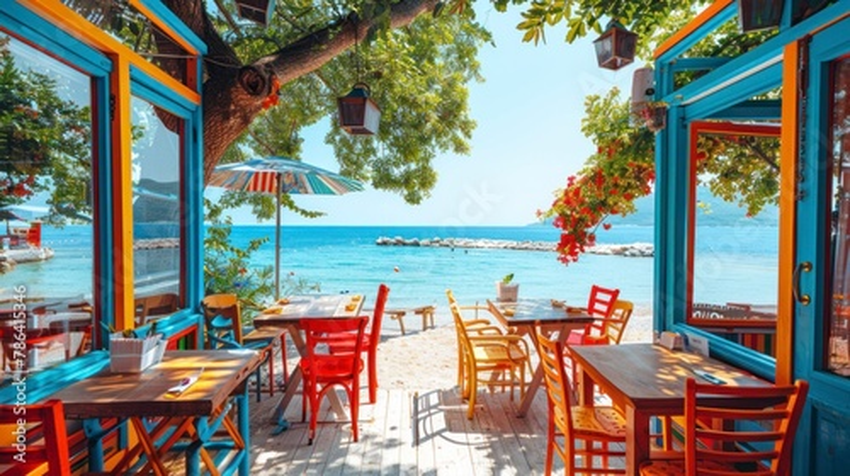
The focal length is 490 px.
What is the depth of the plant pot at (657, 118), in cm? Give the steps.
Opposite edges: (655, 105), (655, 132)
True span ≈ 16.6 cm
Apparent span = 132 − 105 = 27 px
Distance from the camera = focal length × true span ÷ apparent span = 490 × 16.6 ÷ 27 = 301.3 cm
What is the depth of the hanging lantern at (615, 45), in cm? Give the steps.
Opposite edges: (615, 20), (615, 70)
True span ≈ 33.7 cm
Apparent span = 70 − 20 = 50 px
Distance from the camera = focal length × true span ÷ apparent span = 490 × 33.7 ÷ 50 = 330.3 cm
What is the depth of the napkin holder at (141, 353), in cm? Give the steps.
Opposite edges: (109, 352), (165, 350)
True span ≈ 23.6 cm
Apparent span = √((165 − 109)² + (352 − 350)²) = 56 px
Distance from the camera = focal length × true span ÷ apparent span = 490 × 23.6 ÷ 56 = 206.5 cm
